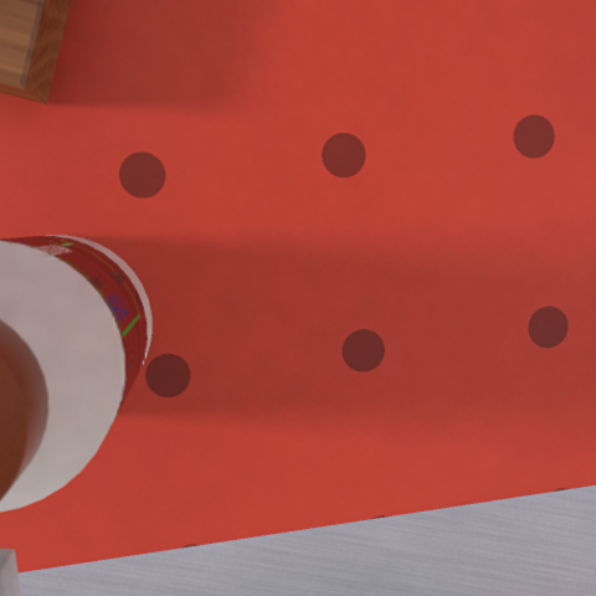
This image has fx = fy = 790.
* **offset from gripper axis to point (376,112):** Right 0.5 in, then up 2.1 in
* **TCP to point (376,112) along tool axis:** 4.7 in
